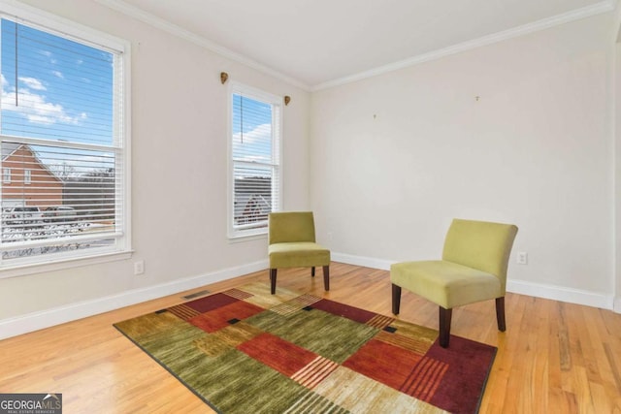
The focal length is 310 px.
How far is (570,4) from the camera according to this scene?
2.69 meters

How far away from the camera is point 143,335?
2.23 meters

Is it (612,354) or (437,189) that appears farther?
(437,189)

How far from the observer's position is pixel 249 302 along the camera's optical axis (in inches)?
116

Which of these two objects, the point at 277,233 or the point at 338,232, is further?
the point at 338,232

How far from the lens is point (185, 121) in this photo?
10.5 ft

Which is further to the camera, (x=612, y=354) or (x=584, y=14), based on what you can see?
(x=584, y=14)

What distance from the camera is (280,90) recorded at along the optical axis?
4332 millimetres

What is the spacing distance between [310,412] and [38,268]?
2301 mm

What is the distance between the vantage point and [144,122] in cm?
288

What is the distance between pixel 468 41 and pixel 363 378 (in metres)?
3.51

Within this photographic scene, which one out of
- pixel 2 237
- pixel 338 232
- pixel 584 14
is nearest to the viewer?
pixel 2 237

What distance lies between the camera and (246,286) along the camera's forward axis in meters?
3.41

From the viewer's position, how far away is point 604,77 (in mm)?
2740

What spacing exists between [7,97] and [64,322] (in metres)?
1.73

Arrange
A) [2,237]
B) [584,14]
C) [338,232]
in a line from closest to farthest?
[2,237]
[584,14]
[338,232]

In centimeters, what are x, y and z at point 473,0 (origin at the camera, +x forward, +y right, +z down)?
(261, 139, -176)

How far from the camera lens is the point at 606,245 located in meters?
2.77

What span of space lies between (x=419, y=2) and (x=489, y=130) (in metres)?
1.51

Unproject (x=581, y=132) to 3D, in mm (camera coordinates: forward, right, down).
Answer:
(2834, 2504, -690)

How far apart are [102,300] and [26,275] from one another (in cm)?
57

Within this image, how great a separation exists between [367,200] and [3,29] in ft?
12.6

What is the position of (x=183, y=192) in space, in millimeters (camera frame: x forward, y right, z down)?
(3232, -1334, -153)
